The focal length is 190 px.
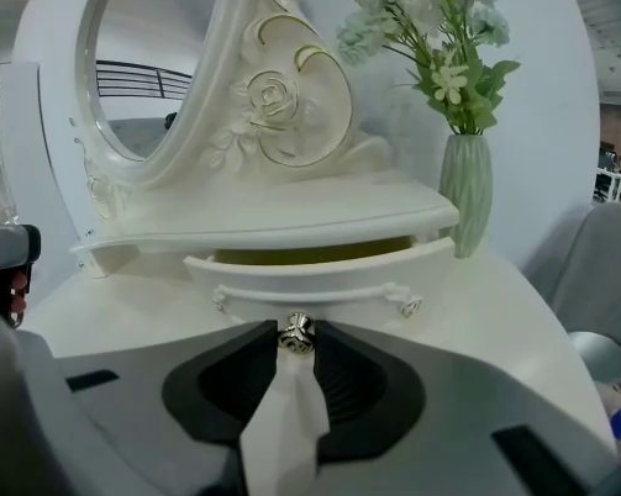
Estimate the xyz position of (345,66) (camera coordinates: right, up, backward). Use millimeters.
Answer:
(40, 183, -138)

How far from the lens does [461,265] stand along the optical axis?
0.581ft

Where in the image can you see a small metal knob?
(294, 334)

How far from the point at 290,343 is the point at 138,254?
0.463 m

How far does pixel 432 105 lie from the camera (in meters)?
0.120

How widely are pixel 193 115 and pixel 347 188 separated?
0.713ft

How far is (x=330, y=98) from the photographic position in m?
0.159

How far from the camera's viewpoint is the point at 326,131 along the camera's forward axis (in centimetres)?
17.8

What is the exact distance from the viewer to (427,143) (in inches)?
6.92

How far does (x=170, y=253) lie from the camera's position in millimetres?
317

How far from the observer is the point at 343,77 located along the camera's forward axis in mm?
144

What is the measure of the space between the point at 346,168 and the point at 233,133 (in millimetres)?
147

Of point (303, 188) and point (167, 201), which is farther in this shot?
point (167, 201)

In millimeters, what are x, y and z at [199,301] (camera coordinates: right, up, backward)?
(-134, -69, -204)

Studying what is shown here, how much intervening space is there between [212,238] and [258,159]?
0.132 m

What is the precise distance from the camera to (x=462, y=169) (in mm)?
138

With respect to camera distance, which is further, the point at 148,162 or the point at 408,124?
the point at 148,162

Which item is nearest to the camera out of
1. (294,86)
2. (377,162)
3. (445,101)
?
(445,101)
